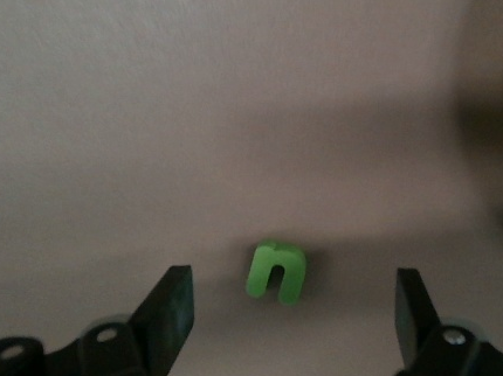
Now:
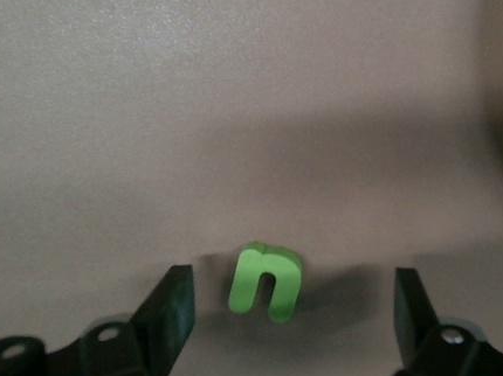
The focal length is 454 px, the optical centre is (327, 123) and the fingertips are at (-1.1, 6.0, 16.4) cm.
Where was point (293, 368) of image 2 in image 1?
[296, 342]
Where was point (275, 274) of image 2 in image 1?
[284, 266]
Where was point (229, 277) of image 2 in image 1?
[246, 266]
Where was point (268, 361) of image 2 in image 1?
[275, 335]
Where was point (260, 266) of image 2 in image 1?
[272, 260]
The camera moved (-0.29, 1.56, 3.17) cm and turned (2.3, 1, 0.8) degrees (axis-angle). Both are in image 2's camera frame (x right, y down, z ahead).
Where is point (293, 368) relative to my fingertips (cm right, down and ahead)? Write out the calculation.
Same point in image 1: (296, 342)
Lens distortion: small
Corrected for the turn = (296, 342) rotated by (-2.3, -1, -0.8) degrees = (291, 366)
Disparity in x = 291 - 293 = -2 px, too small to triangulate
Depth ~ 16.8 cm
Right of the camera = (x - centre x) * depth / focal length = (293 - 327) * 16.8 / 454 = -1.3 cm
Down from the camera = (y - centre y) * depth / focal length = (368 - 123) * 16.8 / 454 = 9.1 cm
From the fingertips = (right, down, depth) - fingertips = (-1.3, 9.1, 16.8) - (-1.1, 6.0, 16.4) = (-0.2, 3.1, 0.4) cm
Is that point where the fingertips would close? no
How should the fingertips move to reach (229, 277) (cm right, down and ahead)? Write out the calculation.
Same point in image 1: (246, 266)
Lens distortion: small
Corrected for the turn = (246, 266) rotated by (-2.3, -1, -0.8) degrees = (239, 288)
Disparity in y = 288 - 277 = 11 px
Pixels from centre = 288 - 123 = 165 px
Depth = (focal length * move down - pixels from centre * move ahead) / disparity = (454 * 1.56 - 165 * 3.17) / 11 = (708.24 - 523.05) / 11 = 185.19 / 11 = 16.8 cm
Right of the camera = (x - centre x) * depth / focal length = (229 - 327) * 16.8 / 454 = -3.6 cm
Down from the camera = (y - centre y) * depth / focal length = (277 - 123) * 16.8 / 454 = 5.7 cm
From the fingertips = (right, down, depth) - fingertips = (-3.6, 5.7, 16.8) - (-1.1, 6.0, 16.4) = (-2.5, -0.3, 0.4) cm
Is that point where the fingertips would close? maybe
